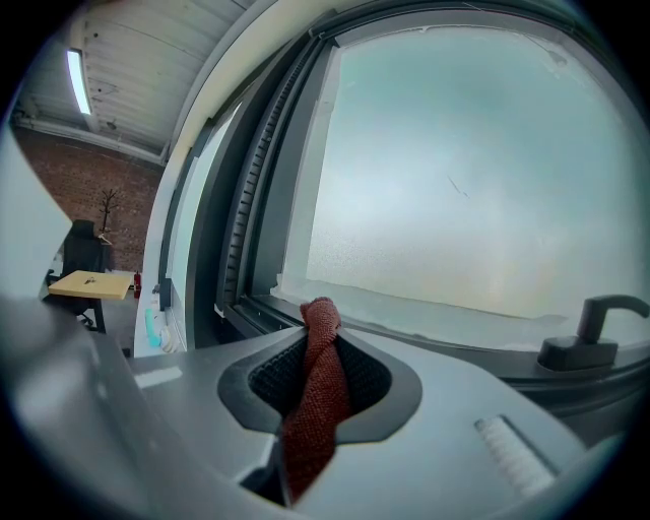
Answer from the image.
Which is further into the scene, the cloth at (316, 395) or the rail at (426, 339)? the rail
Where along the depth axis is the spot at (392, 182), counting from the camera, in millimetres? 162 mm
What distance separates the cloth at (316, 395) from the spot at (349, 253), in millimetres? 144 mm
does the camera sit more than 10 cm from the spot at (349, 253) yes
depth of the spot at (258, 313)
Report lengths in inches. 6.6 in
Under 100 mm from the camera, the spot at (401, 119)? no
